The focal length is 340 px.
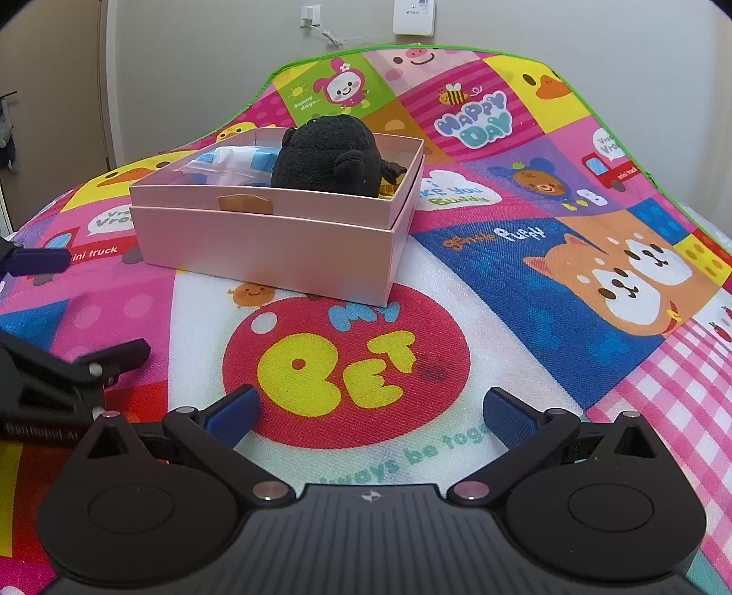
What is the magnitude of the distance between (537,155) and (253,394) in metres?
0.567

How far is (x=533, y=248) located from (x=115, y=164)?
2.588m

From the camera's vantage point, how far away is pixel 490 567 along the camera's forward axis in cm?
3.6

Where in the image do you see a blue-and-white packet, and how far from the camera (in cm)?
(234, 160), 23.8 cm

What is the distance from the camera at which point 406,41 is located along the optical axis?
2.868ft

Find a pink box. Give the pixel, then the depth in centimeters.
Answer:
(275, 247), 19.4 centimeters

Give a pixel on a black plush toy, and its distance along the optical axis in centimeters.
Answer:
(330, 158), 17.8 centimeters

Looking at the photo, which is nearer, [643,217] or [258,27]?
[643,217]

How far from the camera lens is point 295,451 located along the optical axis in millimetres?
126

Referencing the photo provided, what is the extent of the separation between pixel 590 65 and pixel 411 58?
67.6cm

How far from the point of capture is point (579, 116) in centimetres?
47.7

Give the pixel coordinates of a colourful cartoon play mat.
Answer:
(526, 284)

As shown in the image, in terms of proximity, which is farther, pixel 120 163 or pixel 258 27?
pixel 120 163

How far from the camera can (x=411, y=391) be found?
0.506 ft

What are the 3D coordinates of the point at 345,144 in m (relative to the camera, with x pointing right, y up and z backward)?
(-0.015, 0.094, -0.179)

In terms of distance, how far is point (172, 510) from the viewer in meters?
0.044

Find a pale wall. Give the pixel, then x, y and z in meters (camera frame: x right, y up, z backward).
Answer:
(206,60), at (-0.777, 1.169, -1.142)

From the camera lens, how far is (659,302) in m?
0.217

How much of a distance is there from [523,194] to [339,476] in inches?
16.31

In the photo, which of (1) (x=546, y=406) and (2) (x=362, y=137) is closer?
(1) (x=546, y=406)

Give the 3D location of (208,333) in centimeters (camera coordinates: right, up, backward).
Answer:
(-9.4, -1.5, -18.1)

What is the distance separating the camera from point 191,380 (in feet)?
0.502
